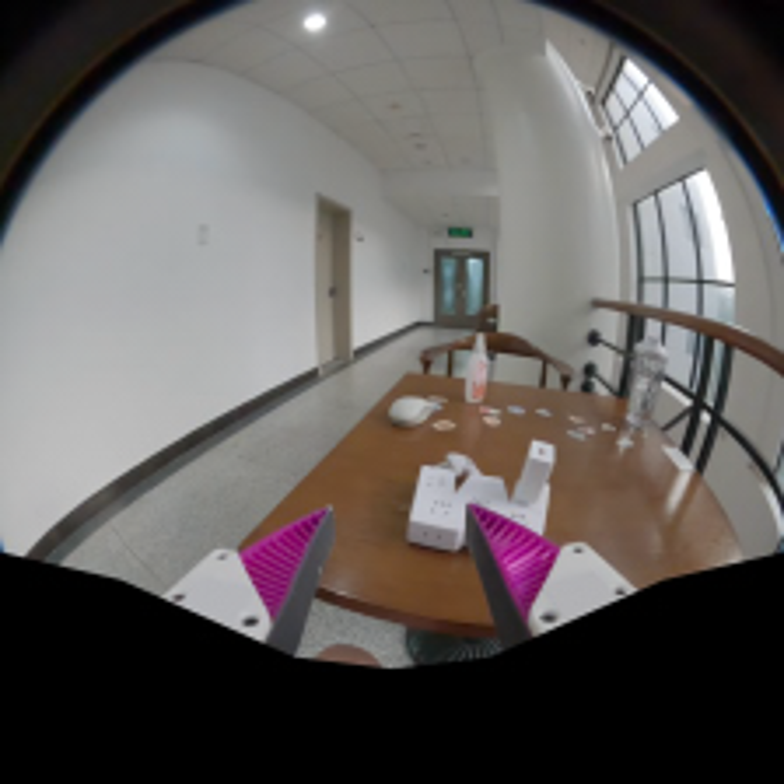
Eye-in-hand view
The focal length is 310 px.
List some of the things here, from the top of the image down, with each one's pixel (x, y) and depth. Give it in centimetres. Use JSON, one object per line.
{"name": "brown wooden chair", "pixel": [495, 341], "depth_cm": 130.0}
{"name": "white spray bottle", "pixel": [477, 358], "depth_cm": 63.1}
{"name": "white computer mouse", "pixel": [407, 411], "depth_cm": 54.4}
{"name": "white box", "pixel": [540, 456], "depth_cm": 27.8}

